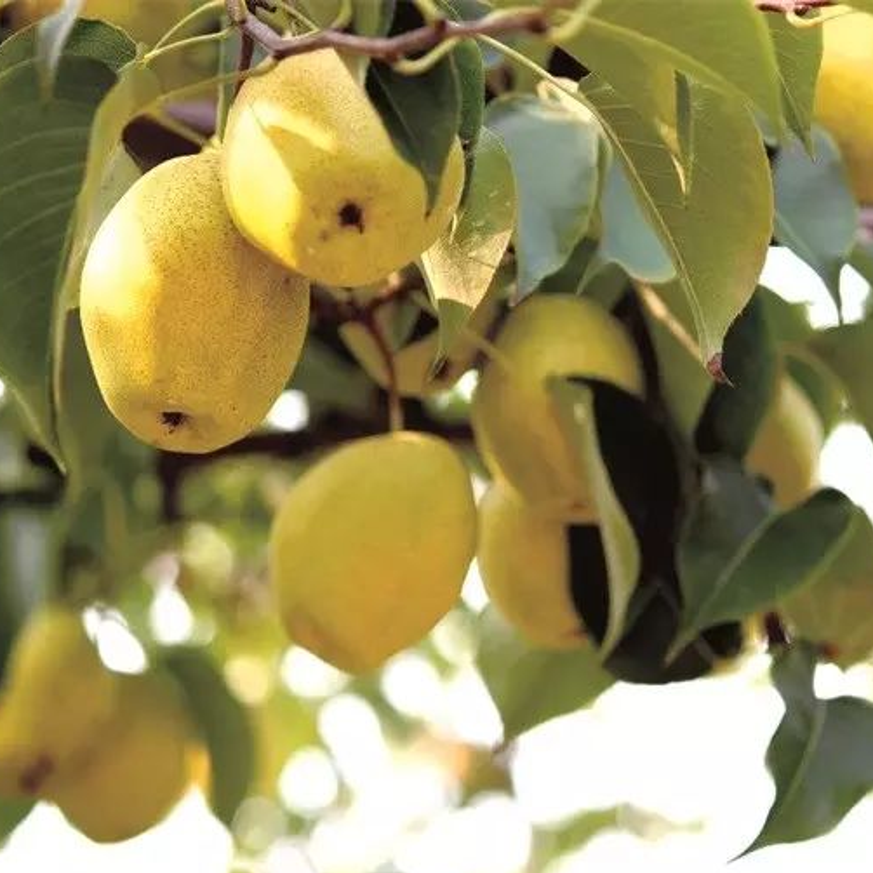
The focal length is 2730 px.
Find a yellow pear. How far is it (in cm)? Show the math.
Location: (188, 313)
Edges: (160, 167), (213, 449)
Span in pixels = √((213 − 160)² + (449 − 167)²) = 287 px
Actual span ≈ 7.8 cm
Depth = focal length × actual span / span in pixels = 2730 × 7.8 / 287 = 74.2 cm
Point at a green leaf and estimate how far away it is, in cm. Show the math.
Location: (14, 219)
Edges: (28, 63), (42, 442)
Span in pixels = √((42 − 28)² + (442 − 63)²) = 379 px
Actual span ≈ 10.9 cm
Depth = focal length × actual span / span in pixels = 2730 × 10.9 / 379 = 78.5 cm
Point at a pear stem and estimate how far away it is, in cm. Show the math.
Location: (388, 367)
Edges: (371, 310), (400, 430)
Span in pixels = √((400 − 371)² + (430 − 310)²) = 123 px
Actual span ≈ 4.5 cm
Depth = focal length × actual span / span in pixels = 2730 × 4.5 / 123 = 99.9 cm
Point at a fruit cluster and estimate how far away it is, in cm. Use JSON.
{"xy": [79, 733], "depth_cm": 115.4}
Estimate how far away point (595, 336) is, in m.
0.965
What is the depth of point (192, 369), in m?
0.739
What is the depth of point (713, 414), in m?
0.984
